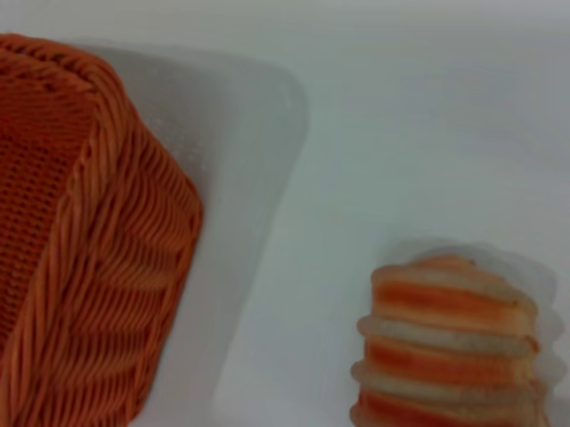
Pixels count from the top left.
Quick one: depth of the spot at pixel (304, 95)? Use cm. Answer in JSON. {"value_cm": 30.3}
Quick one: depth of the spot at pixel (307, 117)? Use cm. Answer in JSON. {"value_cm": 30.0}
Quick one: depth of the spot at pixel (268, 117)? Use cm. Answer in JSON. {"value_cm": 31.1}
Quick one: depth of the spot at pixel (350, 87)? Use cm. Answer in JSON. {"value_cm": 29.2}
